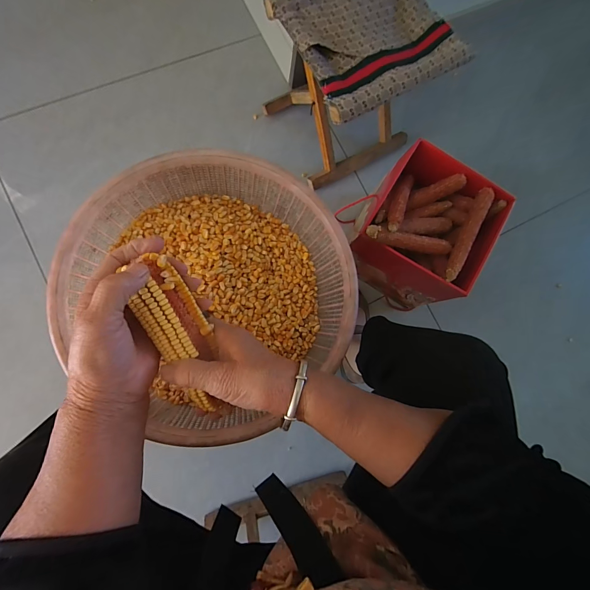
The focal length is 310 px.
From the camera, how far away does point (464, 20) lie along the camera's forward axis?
2.816 feet

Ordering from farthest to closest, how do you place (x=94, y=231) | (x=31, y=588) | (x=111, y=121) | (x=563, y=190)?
(x=563, y=190)
(x=111, y=121)
(x=94, y=231)
(x=31, y=588)

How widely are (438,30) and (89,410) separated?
805mm

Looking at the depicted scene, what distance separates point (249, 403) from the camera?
0.255 metres

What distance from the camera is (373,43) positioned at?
574mm

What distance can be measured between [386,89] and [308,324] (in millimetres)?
437

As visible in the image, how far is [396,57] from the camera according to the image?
1.902 ft

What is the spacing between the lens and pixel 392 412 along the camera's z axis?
259 millimetres

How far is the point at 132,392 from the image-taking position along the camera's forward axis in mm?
257

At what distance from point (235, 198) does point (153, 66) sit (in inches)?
24.19

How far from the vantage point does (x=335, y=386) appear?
266 millimetres

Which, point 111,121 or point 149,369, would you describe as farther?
point 111,121

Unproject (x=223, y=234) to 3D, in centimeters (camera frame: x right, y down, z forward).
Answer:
(-10.4, -8.7, 45.4)

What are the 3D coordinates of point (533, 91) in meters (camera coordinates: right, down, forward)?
(0.719, -0.615, 0.942)

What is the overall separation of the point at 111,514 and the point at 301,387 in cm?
17.2

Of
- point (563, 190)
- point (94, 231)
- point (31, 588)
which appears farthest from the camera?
point (563, 190)

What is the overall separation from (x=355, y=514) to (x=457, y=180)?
0.582 m

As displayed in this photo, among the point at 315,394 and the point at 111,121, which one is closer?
the point at 315,394

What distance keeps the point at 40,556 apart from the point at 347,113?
64.9 cm

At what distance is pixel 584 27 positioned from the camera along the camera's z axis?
38.01 inches

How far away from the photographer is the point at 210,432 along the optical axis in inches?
14.30

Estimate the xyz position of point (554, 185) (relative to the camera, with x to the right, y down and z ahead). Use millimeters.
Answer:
(728, -309, 878)

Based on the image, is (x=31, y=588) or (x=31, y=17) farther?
(x=31, y=17)
